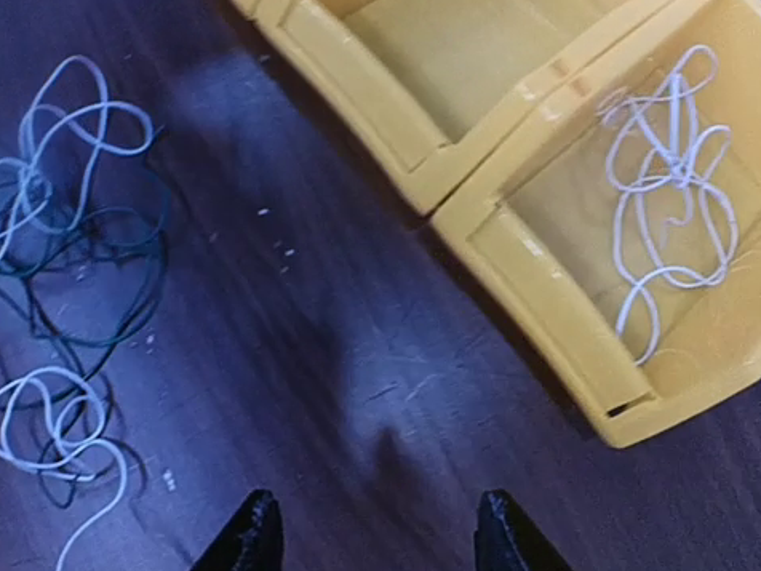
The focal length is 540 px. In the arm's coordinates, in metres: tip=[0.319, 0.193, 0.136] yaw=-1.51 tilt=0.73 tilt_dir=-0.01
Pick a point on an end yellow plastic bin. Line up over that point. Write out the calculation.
End yellow plastic bin: at (717, 341)
Spot straight below the gripper: (361, 455)
Offset right in the picture ≈ 0.131 m
Offset up in the picture ≈ 0.035 m
Picture right, in the arm's axes = (cos(yaw), sin(yaw)) = (cos(-1.51), sin(-1.51)) = (0.061, -0.998)
Picture up, in the arm's axes = (-sin(yaw), cos(yaw)) = (0.998, 0.061)
Move = offset right × picture right + offset up × picture up = 0.131 × (0.061, -0.998) + 0.035 × (0.998, 0.061) = (0.043, -0.129) m
New position = tip + move = (0.319, 0.193) + (0.043, -0.129) = (0.362, 0.064) m
Length of the move = √(0.043² + (-0.129)²) = 0.136 m
Lined up before moving (within 0.02 m)? 0.136 ≥ 0.02, so no
